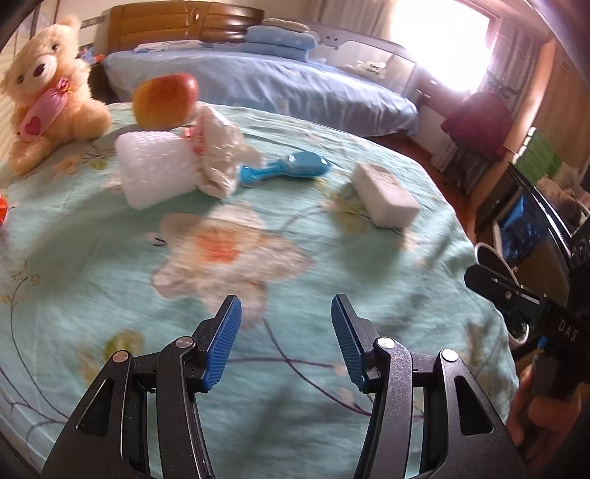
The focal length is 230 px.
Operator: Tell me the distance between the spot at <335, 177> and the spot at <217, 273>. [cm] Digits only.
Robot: 17.1
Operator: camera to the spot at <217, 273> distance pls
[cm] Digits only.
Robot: 13.8
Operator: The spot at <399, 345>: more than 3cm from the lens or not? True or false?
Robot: True
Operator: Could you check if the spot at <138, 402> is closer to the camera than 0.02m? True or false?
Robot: False
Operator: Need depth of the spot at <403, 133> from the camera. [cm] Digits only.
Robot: 133.0
